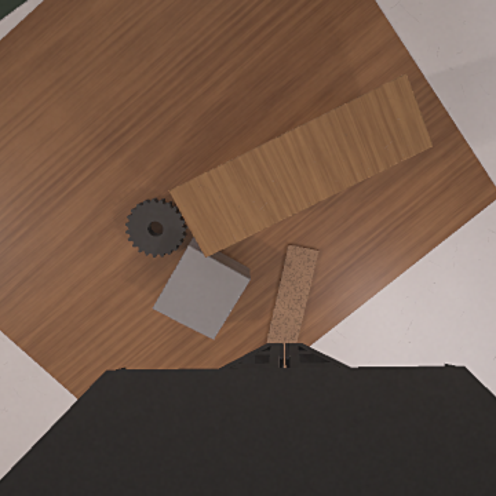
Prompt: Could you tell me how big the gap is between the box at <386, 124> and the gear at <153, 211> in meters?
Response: 0.019 m

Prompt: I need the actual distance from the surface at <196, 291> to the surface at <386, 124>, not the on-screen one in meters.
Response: 0.223 m

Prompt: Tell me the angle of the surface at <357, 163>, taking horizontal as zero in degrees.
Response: 0°

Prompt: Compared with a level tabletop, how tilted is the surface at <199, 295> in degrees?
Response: 0°

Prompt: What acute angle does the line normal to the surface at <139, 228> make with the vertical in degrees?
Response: 1°

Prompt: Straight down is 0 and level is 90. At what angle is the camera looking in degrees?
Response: 13°

